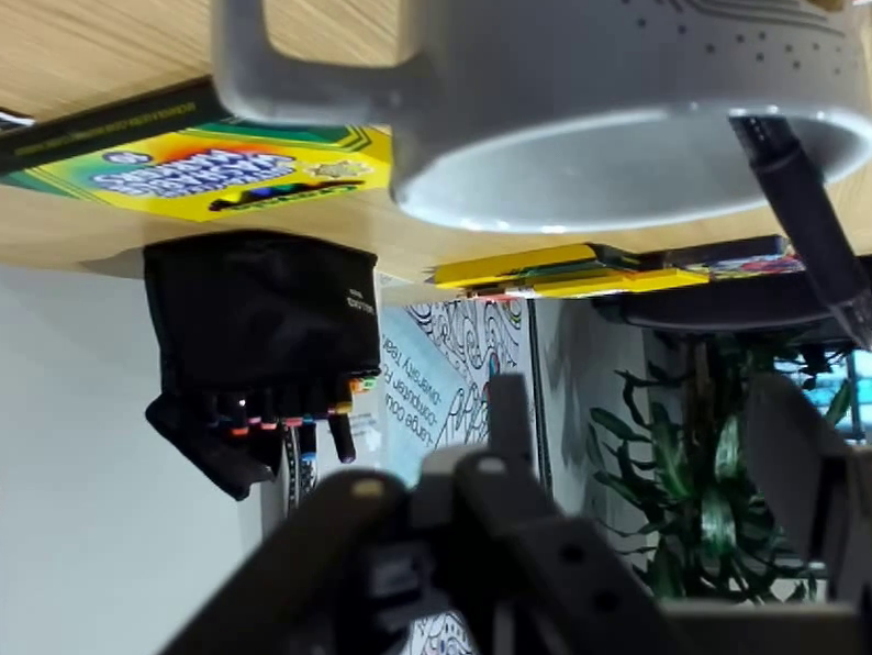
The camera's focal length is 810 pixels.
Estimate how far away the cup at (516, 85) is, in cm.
13.5
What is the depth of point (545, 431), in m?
2.160
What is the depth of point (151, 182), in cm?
39.7
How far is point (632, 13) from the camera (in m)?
0.122
